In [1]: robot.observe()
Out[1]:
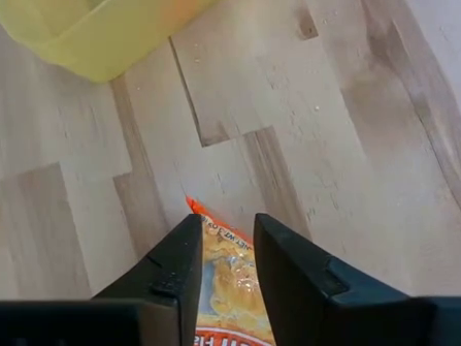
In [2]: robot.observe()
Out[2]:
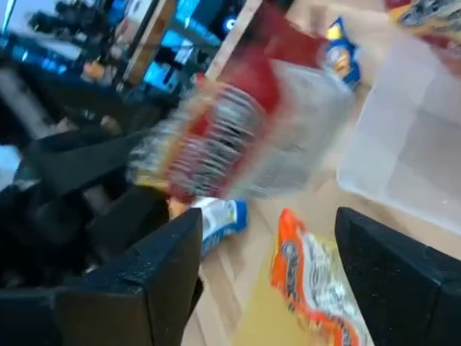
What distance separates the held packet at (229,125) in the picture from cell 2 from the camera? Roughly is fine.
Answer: 0.11 metres
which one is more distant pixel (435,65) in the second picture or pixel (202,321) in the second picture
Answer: pixel (202,321) in the second picture
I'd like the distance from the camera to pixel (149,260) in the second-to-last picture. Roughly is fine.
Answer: 0.07 metres
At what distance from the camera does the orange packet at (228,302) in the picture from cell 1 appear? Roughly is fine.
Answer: 0.15 metres
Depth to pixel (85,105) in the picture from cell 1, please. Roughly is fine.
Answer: 0.20 metres
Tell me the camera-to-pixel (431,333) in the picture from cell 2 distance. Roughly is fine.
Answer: 0.06 metres
